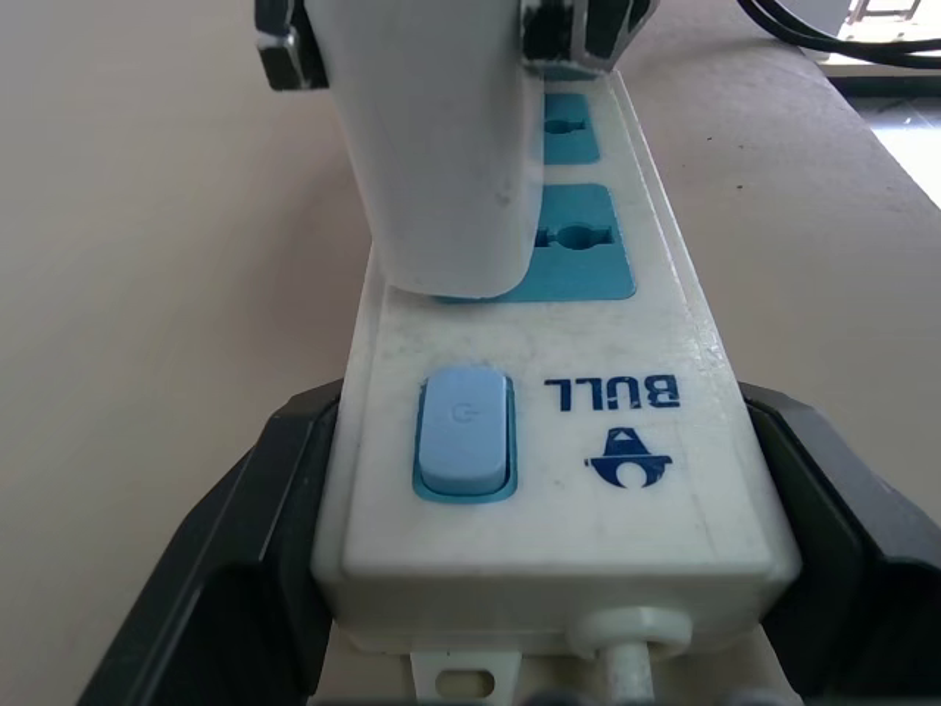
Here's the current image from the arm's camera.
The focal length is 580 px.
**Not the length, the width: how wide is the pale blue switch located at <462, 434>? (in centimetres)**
~1.1 centimetres

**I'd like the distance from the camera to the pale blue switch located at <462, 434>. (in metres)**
~0.074 metres

